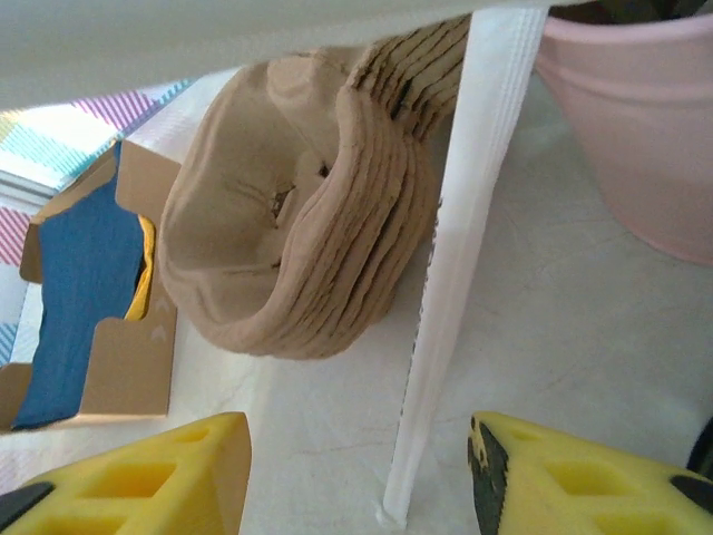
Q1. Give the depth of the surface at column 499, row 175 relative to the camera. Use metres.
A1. Depth: 0.188 metres.

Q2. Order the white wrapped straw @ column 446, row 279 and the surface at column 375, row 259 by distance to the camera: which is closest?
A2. That's the white wrapped straw @ column 446, row 279.

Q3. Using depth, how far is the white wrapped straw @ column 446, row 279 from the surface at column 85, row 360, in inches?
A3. They're about 13.1 inches apart.

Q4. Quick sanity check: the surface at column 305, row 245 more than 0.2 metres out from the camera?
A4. No.

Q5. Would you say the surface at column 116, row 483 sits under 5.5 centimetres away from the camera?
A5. No.

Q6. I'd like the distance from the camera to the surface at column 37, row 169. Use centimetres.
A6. Roughly 64.5 centimetres.

